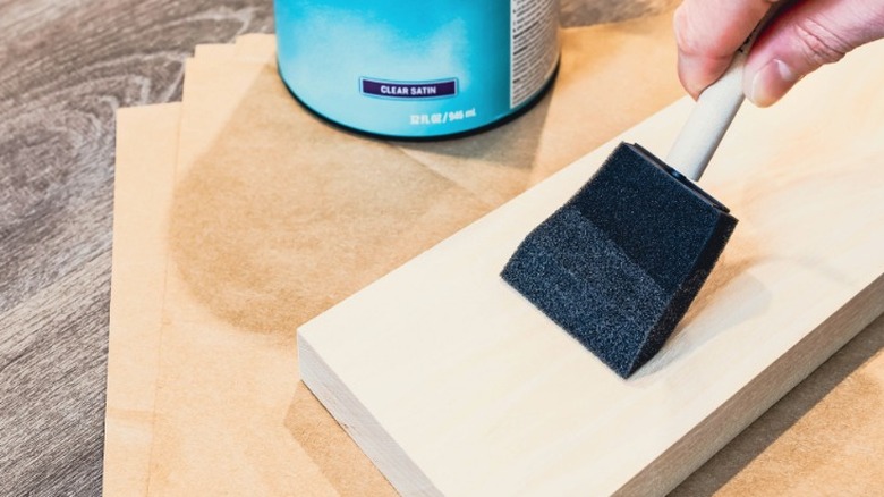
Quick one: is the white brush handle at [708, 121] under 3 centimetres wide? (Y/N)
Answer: Y
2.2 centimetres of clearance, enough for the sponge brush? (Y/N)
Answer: N
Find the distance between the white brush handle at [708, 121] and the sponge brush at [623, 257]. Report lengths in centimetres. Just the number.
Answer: 5.1
